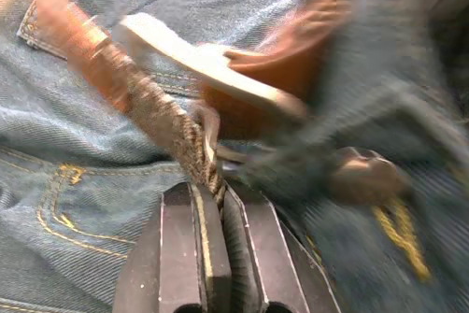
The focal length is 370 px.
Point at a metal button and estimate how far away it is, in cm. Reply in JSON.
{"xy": [362, 178], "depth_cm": 7.9}
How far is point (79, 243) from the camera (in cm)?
12.3
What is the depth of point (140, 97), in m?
0.083
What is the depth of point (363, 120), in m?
0.077
